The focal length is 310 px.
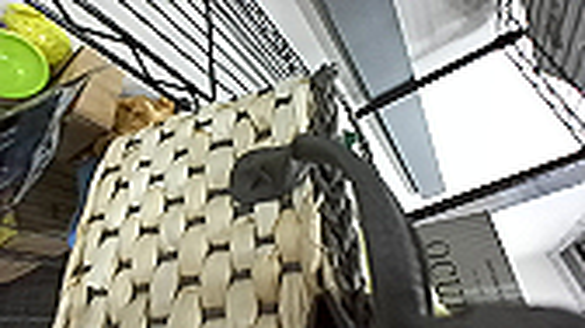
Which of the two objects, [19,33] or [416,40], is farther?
[416,40]

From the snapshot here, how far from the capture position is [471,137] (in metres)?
1.228

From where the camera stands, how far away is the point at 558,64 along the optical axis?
607mm

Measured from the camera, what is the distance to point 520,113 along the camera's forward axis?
3.715 ft

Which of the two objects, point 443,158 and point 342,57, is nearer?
point 342,57

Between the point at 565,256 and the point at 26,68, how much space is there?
5373 millimetres

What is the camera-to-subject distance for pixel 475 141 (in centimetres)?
125.5

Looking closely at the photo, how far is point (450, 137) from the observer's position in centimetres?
120.6

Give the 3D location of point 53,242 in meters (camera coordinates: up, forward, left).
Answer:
(-0.139, 0.617, 0.467)

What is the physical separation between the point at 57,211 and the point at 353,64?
73.1 centimetres

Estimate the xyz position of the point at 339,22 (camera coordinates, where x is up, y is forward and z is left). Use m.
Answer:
(0.318, 0.660, -0.108)

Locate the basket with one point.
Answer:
(196, 232)

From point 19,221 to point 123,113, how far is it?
26.3 cm

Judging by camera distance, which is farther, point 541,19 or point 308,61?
point 308,61

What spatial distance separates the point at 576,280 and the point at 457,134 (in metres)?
4.123

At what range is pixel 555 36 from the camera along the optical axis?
0.582 metres

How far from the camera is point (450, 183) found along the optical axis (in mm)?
1580

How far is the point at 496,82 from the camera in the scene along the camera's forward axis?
3.117 ft
